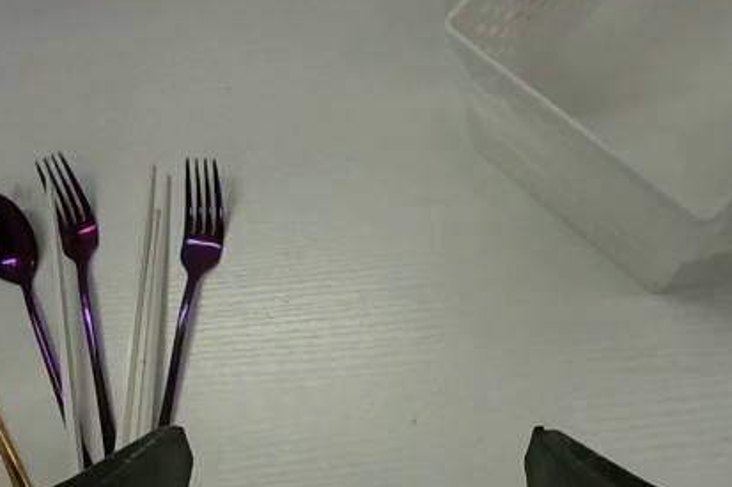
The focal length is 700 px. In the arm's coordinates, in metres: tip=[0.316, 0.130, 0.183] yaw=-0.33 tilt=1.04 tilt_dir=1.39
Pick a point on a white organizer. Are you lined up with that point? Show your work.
White organizer: pixel (573, 188)
Going straight down, the gripper lands at: (457, 455)
Offset right in the picture ≈ 0.055 m
Offset up in the picture ≈ 0.107 m
Picture right, in the arm's axes = (cos(yaw), sin(yaw)) = (cos(-0.33), sin(-0.33)) = (0.946, -0.324)
Picture up, in the arm's axes = (-sin(yaw), cos(yaw)) = (0.324, 0.946)
Move = offset right × picture right + offset up × picture up = 0.055 × (0.946, -0.324) + 0.107 × (0.324, 0.946) = (0.087, 0.083) m
New position = tip + move = (0.316, 0.130) + (0.087, 0.083) = (0.403, 0.213) m
Distance to move = √(0.087² + 0.083²) = 0.120 m
Lined up (within 0.02 m)? 0.120 ≥ 0.02, so no
